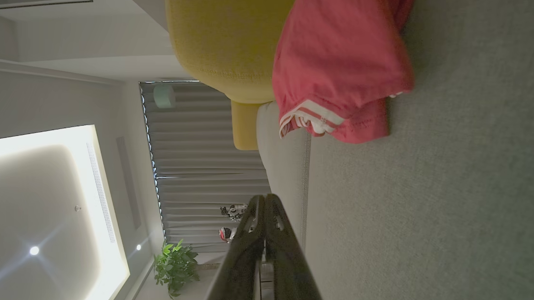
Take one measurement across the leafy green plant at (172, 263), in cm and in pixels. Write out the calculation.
True span ≈ 62.4 cm
Endpoints: (162, 250), (187, 282)
Span in pixels = √((187 − 162)² + (282 − 250)²) = 41 px
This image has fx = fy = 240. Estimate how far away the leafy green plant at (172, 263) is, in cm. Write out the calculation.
Distance from the camera = focal length × true span ÷ span in pixels = 240 × 62.4 ÷ 41 = 365.3 cm
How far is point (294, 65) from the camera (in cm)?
21.6
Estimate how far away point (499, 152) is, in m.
0.109
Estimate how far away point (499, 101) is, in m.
0.107
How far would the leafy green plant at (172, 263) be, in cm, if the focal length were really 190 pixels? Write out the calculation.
Distance from the camera = focal length × true span ÷ span in pixels = 190 × 62.4 ÷ 41 = 289.2 cm
